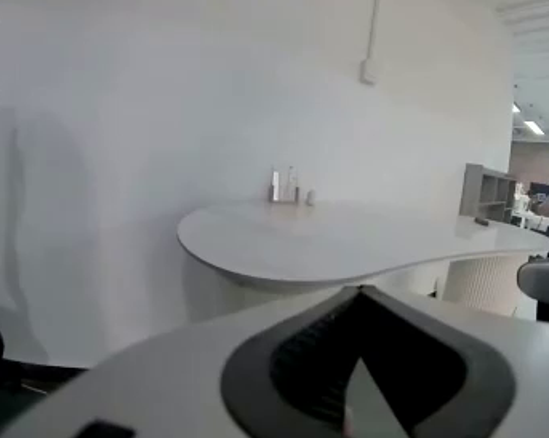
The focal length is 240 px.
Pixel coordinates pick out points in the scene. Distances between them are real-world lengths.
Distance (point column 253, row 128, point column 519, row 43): 294.5 cm
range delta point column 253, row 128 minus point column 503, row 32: -27.0 cm
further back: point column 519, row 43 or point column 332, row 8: point column 519, row 43
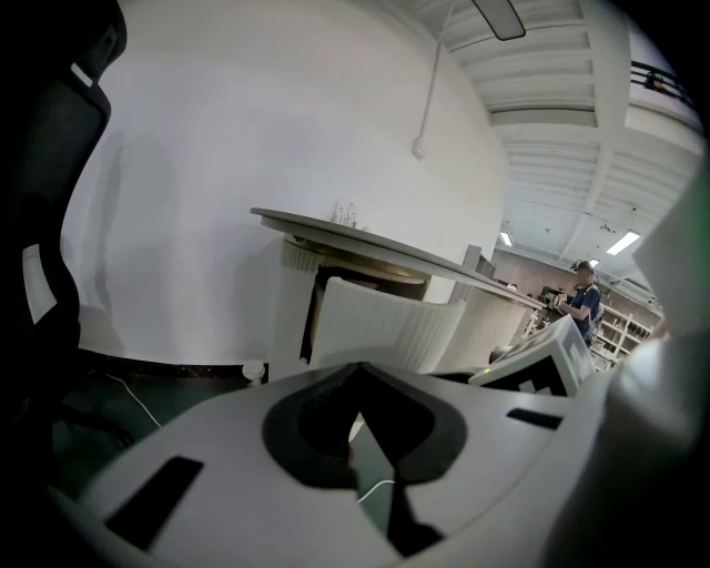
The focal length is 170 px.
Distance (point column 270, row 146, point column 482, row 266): 180.6 cm
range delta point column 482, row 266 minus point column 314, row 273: 110.4 cm
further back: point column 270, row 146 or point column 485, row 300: point column 485, row 300
